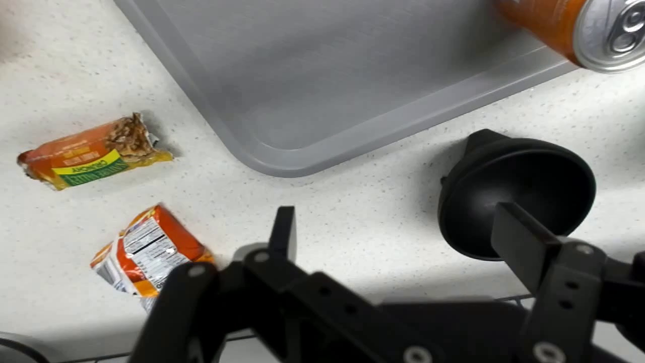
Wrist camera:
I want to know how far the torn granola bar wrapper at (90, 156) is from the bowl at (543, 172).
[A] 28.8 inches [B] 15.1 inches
B
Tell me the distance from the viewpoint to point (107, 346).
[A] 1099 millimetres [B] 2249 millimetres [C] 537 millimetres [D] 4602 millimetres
C
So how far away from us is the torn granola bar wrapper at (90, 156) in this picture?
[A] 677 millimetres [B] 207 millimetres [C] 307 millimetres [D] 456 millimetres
C
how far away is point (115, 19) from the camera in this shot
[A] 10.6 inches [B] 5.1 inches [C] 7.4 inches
A
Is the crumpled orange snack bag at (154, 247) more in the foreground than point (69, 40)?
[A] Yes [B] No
B
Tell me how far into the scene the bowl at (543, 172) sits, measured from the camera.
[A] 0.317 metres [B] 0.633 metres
A
